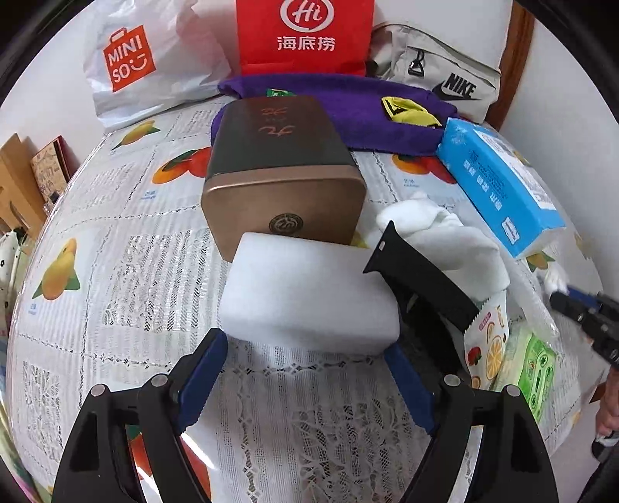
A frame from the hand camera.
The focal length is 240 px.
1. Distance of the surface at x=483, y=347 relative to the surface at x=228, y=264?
0.160 m
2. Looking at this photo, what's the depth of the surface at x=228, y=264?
0.144 m
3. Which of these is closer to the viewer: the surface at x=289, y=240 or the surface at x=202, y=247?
The surface at x=289, y=240
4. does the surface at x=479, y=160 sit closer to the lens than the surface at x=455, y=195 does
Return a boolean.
True
